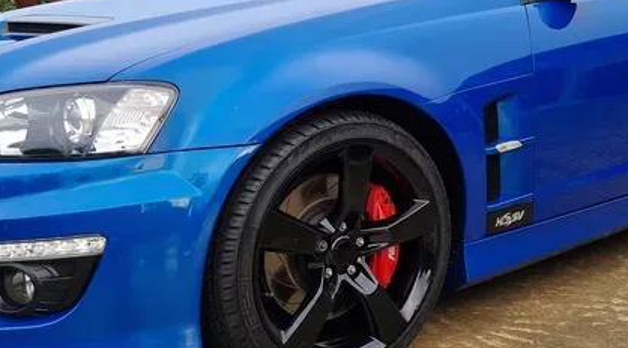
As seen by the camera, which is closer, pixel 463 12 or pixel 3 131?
pixel 3 131

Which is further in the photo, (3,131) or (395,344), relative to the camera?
(395,344)

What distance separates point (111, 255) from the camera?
187 centimetres

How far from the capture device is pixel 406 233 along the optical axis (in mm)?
2252

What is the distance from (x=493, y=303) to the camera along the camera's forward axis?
110 inches

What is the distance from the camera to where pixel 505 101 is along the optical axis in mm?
2398

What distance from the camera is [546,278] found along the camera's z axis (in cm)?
301

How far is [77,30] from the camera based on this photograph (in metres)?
2.18

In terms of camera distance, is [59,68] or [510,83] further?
[510,83]

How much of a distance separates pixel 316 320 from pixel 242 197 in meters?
0.38

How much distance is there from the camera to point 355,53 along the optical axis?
84.6 inches

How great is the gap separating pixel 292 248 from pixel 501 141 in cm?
70

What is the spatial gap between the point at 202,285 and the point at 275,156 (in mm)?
327

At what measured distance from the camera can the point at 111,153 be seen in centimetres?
188

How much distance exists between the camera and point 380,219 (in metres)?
2.28

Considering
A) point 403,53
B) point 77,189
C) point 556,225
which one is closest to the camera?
point 77,189

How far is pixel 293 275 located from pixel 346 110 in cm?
42

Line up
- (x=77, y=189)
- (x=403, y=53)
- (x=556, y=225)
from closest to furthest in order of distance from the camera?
1. (x=77, y=189)
2. (x=403, y=53)
3. (x=556, y=225)

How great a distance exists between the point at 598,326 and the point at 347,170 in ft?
3.21

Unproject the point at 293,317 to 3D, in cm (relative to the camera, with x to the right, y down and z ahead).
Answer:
(-5, 35, 215)

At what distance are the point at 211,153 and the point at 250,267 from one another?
0.28 m

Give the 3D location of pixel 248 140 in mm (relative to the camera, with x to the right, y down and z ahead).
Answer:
(-141, -74, 1949)

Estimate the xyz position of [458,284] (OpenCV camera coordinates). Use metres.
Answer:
(0.41, 0.31, 2.50)
